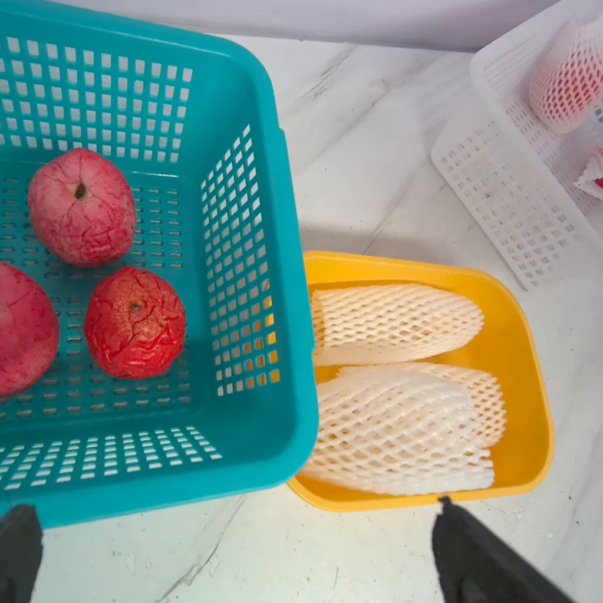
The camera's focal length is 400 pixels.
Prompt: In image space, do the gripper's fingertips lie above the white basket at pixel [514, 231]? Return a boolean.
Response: False.

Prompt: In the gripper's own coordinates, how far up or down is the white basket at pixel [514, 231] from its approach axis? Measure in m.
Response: The up/down offset of the white basket at pixel [514, 231] from the tool axis, in the end effector's frame, is 0.032 meters down.

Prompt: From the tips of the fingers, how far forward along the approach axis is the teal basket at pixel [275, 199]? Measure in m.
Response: Looks like 0.183 meters.

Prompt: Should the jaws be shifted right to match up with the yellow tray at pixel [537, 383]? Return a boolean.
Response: true

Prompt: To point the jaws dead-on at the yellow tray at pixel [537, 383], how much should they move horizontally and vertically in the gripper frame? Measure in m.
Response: The alignment correction needed for the yellow tray at pixel [537, 383] in the gripper's own frame is 0.241 meters right and 0.113 meters down.

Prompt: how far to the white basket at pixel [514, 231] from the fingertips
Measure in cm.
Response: The white basket at pixel [514, 231] is 42.6 centimeters away.

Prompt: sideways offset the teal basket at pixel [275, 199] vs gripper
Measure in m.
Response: About 0.020 meters right, I think.

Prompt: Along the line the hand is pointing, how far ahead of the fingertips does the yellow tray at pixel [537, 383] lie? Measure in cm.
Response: Approx. 20.0 centimeters.

